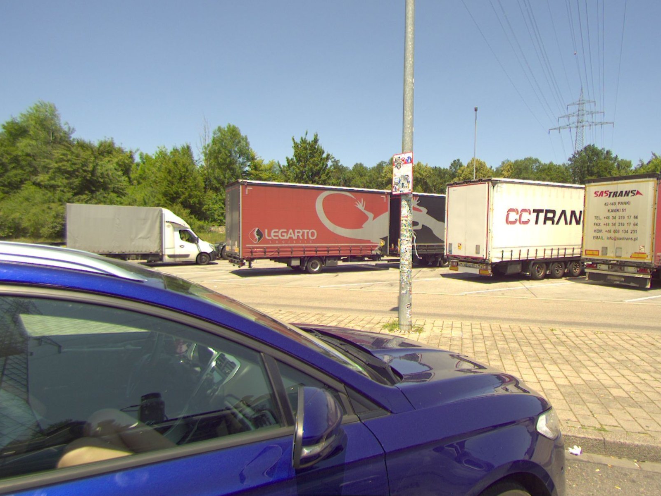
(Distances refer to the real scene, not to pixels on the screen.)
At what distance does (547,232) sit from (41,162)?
4284 centimetres

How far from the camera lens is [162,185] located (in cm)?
3747

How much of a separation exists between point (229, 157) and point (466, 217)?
29.9m

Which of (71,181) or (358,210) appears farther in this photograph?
(71,181)

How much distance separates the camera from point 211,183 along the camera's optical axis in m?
45.2

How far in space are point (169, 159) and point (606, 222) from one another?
40682 millimetres

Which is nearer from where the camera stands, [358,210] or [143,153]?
[358,210]

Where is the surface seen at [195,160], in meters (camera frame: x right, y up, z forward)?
(-15.04, 9.42, 46.40)

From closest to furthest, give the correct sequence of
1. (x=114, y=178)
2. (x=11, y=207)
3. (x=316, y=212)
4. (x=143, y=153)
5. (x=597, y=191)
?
(x=597, y=191) → (x=316, y=212) → (x=11, y=207) → (x=114, y=178) → (x=143, y=153)

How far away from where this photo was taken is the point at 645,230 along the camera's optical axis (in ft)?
44.3

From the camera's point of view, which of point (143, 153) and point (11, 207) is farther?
point (143, 153)

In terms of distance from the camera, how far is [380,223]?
68.1 feet

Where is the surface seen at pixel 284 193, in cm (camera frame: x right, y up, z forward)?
(-206, 236, 1840)

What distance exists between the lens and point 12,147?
46.4 m

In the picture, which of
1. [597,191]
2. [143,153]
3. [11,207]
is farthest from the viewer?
[143,153]

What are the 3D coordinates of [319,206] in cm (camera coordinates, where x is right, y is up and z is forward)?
(-51, 185, 1919)

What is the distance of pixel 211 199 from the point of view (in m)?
41.9

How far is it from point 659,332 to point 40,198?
140 ft

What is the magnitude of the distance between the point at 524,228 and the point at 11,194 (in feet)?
141

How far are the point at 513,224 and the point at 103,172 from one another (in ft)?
120

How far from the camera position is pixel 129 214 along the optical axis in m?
22.1

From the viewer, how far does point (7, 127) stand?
146 ft

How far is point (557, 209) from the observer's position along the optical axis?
17.4 meters
